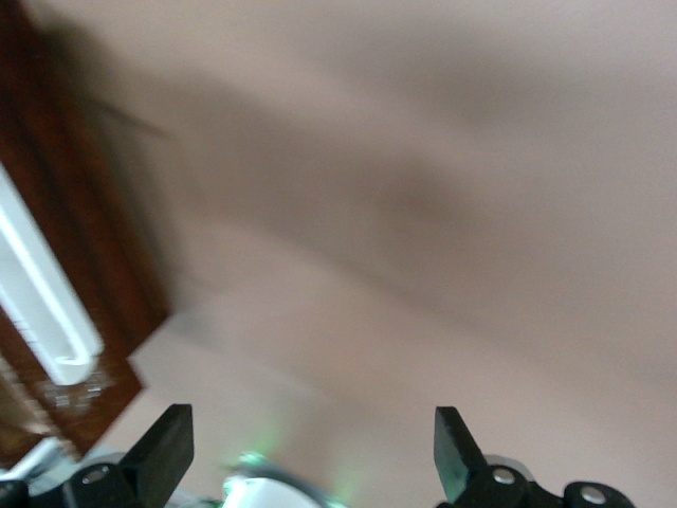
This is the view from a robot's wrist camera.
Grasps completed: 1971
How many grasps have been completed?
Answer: 1971 grasps have been completed.
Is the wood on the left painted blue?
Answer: No, the wood on the left is dark reddish-brown.
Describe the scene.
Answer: A blurry, pale beige surface with soft shadows fills most of the view. On the left is dark reddish-brown wood with a long, glossy white object against it. Black gripper parts with silver screws reach in from the bottom, with a rounded white object and a green glow between them.
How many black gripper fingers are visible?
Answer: Two black gripper fingers are visible.
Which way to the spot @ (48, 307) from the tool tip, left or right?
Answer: Left
